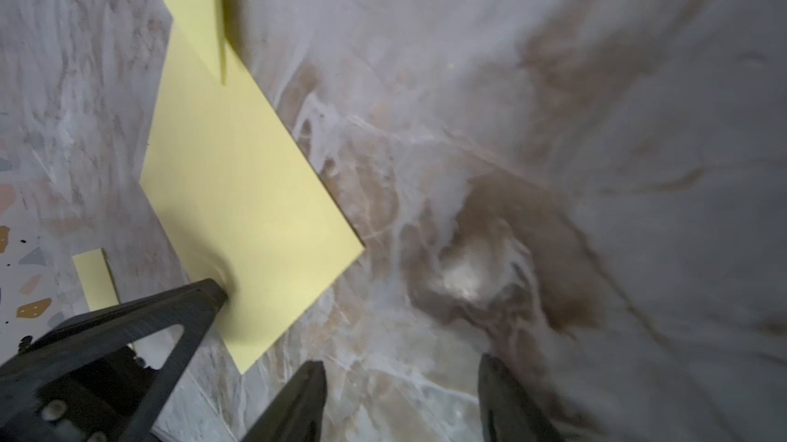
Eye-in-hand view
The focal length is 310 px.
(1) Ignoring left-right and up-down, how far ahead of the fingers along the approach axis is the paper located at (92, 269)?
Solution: Approx. 20.6 cm
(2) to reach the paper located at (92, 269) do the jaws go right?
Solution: Nope
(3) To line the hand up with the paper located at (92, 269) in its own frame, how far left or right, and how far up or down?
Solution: Left 34.4 cm; down 12.7 cm
